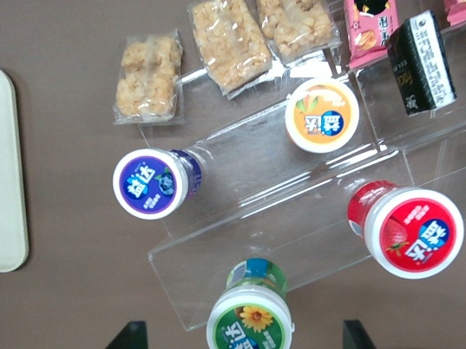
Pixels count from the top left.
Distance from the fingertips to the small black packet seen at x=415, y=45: 0.248 metres.
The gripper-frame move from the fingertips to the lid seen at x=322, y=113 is 0.048 metres right, 0.111 metres up and 0.108 metres forward.
